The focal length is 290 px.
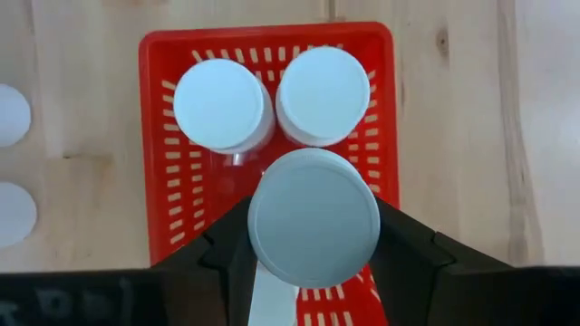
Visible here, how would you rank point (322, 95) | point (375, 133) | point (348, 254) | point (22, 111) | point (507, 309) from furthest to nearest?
point (22, 111)
point (375, 133)
point (322, 95)
point (348, 254)
point (507, 309)

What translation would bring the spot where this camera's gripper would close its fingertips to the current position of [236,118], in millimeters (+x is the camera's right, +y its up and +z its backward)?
(-31, 35, -7)

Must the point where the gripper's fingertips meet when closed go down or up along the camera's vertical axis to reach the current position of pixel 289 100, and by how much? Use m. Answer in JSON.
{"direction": "up", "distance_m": 0.042}

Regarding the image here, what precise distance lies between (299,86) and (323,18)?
0.10 metres

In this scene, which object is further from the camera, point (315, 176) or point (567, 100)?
point (567, 100)

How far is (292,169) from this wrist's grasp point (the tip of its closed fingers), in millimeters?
31

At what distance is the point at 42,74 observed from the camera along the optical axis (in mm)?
186

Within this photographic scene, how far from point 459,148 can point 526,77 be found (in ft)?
0.20

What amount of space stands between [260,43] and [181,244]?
107mm

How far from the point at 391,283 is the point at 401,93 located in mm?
139

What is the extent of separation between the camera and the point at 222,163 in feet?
0.60

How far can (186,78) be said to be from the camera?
0.380 ft

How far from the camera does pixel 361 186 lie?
0.08 metres

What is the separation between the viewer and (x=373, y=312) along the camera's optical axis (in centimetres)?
16.0

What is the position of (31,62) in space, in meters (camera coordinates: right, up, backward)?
(-0.164, 0.063, -0.186)

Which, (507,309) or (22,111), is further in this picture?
(22,111)

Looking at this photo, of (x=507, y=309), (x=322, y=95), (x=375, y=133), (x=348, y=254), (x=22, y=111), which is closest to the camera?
(x=507, y=309)

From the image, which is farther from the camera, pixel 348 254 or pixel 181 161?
pixel 181 161

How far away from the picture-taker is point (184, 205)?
15.5cm

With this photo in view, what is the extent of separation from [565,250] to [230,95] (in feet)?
0.77

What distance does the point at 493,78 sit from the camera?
0.19m

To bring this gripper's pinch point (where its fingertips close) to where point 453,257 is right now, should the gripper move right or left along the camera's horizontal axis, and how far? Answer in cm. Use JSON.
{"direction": "right", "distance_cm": 2.5}

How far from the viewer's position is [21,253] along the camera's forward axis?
18.9 cm

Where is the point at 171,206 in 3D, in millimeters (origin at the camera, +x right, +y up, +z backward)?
(-57, -23, -145)

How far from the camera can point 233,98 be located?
0.12 meters

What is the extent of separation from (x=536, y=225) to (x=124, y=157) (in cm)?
27.1

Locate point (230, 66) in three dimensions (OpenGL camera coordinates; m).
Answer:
(-0.023, 0.037, -0.116)
